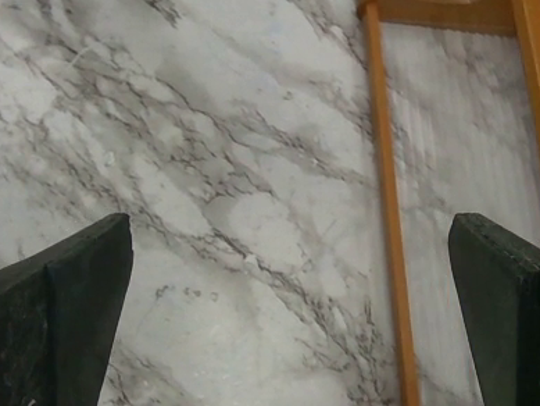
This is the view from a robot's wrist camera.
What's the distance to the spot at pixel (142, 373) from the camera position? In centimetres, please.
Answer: Somewhere near 37.3 centimetres.
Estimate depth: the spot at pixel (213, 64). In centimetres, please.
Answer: Roughly 42.8 centimetres from the viewpoint.
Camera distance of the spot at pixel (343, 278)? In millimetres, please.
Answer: Close to 419 millimetres.
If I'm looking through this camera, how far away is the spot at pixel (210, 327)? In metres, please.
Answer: It's 0.389 metres away.
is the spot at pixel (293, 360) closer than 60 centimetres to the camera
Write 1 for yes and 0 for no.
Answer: 1
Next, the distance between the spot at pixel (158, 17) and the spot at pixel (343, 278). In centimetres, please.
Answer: Somewhere around 24.7 centimetres.
